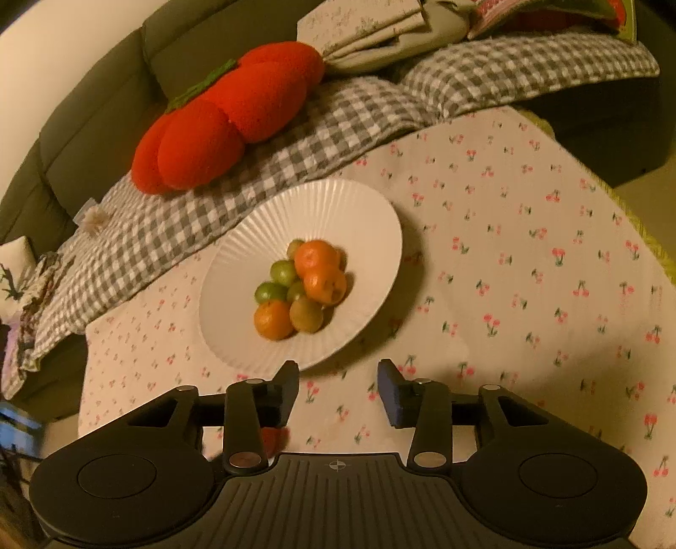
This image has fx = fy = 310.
The orange pumpkin cushion @ <220, 123> has a depth from the camera of 33.8 cm.
The z-distance from the camera to pixel <440, 129> is 32.7 cm.
In this image, the depth of the white ribbed plate @ <359, 211> is roughly 29.1 cm.
The Euclidean distance from pixel <440, 129> to the white ribbed plate @ <359, 211> measures 16.1 cm.
Weighing pixel <70, 249> against pixel <341, 447> for camera distance, the nearer is pixel <341, 447>.
Measured from the camera, pixel <279, 199> is 34.1 cm away.
Pixel <161, 131> is at a depth of 37.5 cm.
Pixel <215, 200> sits 40.6 cm from the camera.
